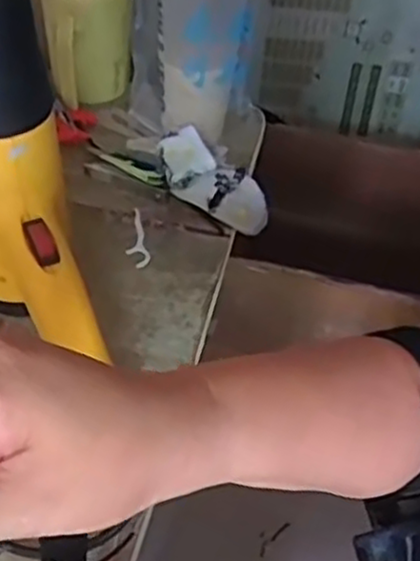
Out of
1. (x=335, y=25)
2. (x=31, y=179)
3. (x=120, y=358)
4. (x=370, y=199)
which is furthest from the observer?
(x=335, y=25)

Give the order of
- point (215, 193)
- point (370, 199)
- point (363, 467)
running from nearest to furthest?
point (363, 467) < point (215, 193) < point (370, 199)

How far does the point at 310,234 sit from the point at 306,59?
41.7 centimetres

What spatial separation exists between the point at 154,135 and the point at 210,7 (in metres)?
0.128

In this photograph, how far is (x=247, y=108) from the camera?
667mm

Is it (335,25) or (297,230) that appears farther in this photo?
(335,25)

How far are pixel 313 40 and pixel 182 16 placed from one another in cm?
92.8

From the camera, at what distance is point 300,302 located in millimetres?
953

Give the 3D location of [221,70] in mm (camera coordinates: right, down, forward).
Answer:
(8, -171, 615)

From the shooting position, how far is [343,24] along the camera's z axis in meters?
1.443

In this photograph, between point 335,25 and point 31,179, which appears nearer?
point 31,179

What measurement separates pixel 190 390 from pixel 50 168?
242 mm

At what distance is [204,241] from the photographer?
1.914ft

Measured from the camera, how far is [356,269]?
1299 millimetres

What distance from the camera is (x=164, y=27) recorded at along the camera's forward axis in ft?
1.975

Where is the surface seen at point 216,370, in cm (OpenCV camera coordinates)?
(0.2, 3.3, 25.8)

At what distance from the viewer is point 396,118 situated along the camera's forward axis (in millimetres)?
1555

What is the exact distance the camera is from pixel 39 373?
211 millimetres

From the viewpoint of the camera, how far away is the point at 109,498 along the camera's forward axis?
0.699ft

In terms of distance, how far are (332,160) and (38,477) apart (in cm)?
100.1

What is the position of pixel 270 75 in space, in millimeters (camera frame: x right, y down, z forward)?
(116, -404, 1508)

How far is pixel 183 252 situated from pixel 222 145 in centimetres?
14.7

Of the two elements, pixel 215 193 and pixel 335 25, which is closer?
pixel 215 193
